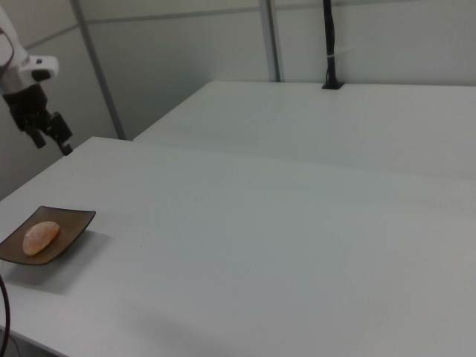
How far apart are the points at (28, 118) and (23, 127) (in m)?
0.063
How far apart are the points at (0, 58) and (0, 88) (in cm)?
10.8
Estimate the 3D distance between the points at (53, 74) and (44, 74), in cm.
1.6
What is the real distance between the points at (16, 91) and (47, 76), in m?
0.067
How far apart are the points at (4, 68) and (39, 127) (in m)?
0.176
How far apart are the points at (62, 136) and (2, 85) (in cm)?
14.4
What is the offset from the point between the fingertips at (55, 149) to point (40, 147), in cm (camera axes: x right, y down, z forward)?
-4.1, -0.6, 1.7
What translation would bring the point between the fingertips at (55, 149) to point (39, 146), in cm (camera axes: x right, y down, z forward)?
-4.2, -0.8, 1.5
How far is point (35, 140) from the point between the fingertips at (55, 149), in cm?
5.0
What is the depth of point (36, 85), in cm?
90.8
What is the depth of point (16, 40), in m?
0.851
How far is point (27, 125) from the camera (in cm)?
95.8
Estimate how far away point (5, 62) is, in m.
0.783
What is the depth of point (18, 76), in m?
0.859
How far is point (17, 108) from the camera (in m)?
0.901
